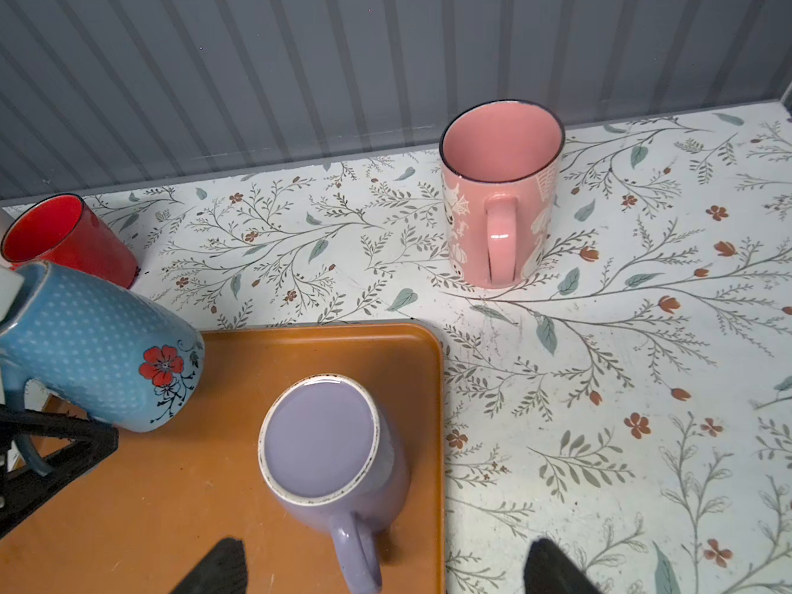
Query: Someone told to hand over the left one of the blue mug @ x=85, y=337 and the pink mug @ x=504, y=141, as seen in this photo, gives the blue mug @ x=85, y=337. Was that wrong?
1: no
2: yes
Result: 1: no
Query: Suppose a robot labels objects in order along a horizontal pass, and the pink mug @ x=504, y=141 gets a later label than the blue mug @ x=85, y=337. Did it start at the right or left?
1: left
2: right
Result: 1: left
